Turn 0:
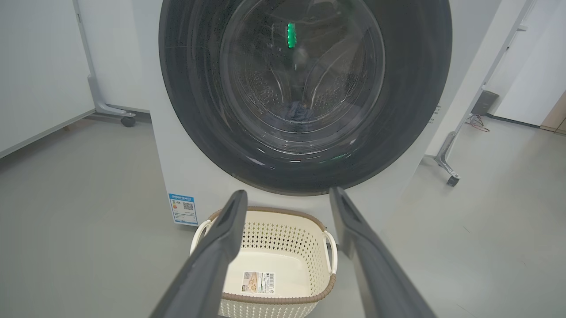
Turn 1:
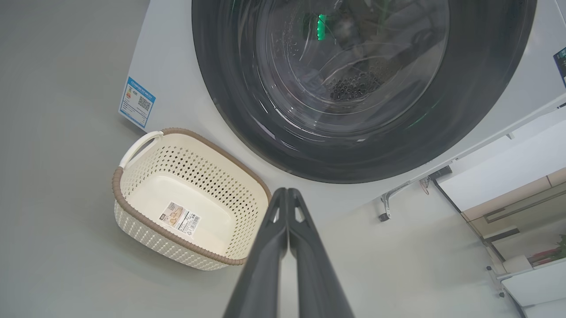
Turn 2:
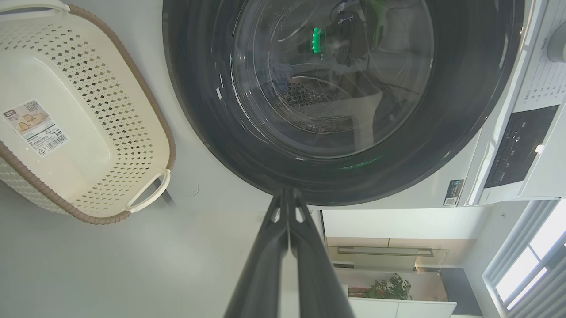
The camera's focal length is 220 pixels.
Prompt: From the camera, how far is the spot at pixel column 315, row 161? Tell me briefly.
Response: 43.0 cm.

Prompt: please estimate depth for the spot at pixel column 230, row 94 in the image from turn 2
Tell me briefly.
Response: Around 39.2 cm.

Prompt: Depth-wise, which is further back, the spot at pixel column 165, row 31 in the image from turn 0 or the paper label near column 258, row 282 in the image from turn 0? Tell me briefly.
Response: It's the paper label near column 258, row 282 in the image from turn 0.

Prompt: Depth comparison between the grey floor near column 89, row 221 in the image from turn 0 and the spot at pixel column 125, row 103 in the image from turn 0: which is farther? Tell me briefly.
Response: That's the spot at pixel column 125, row 103 in the image from turn 0.

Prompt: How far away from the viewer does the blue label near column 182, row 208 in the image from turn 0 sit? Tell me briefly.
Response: Roughly 56.1 cm from the viewpoint.

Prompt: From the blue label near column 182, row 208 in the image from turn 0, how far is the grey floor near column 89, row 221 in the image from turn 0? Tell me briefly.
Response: Estimated: 22.7 cm.

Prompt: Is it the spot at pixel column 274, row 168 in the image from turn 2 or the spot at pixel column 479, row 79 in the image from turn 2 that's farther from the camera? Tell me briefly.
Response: The spot at pixel column 274, row 168 in the image from turn 2 is more distant.

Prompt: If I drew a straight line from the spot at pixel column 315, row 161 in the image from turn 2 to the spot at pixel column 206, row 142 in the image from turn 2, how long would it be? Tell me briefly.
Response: It comes to 21.4 cm.

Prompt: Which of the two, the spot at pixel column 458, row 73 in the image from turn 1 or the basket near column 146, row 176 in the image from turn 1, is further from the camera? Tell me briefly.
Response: The more distant is the basket near column 146, row 176 in the image from turn 1.

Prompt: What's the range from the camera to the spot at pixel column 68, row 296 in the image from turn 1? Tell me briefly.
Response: About 31.5 cm.

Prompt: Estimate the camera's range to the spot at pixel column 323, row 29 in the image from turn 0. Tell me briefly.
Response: It's 38.9 cm away.

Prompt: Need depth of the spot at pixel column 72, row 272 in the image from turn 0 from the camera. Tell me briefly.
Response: It's roughly 42.2 cm from the lens.

